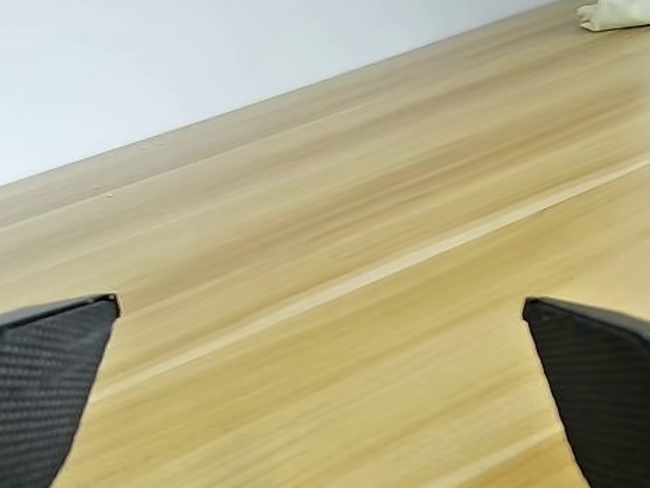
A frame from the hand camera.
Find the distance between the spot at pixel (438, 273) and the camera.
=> 9.2 inches.
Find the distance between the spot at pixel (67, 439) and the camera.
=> 3.0 inches.
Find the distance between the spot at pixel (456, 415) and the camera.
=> 6.4 inches.
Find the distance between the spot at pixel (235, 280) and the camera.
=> 10.4 inches.
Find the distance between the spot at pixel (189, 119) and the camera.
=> 22.9 inches.
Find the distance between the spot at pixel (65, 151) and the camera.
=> 21.1 inches.
